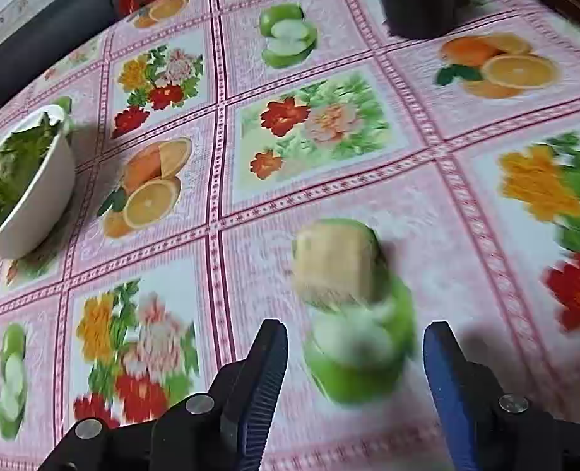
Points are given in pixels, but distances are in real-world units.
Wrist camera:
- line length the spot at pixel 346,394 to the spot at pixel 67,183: 25.9 centimetres.
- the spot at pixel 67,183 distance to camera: 27.2 centimetres.
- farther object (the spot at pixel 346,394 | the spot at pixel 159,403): The spot at pixel 159,403.
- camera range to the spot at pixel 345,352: 15.1 centimetres.
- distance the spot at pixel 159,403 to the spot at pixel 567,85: 27.5 centimetres.
